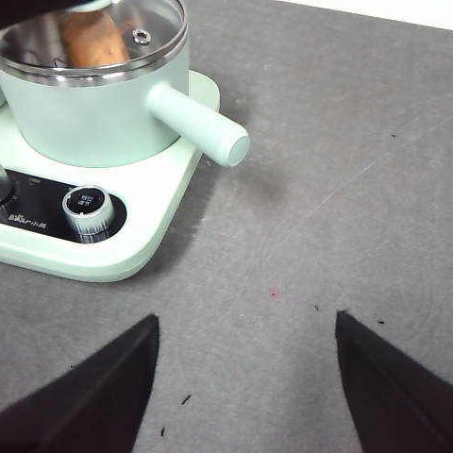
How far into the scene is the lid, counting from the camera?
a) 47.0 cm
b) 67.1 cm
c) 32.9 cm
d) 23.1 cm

c

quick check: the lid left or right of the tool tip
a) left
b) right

a

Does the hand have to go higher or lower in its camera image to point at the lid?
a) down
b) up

b

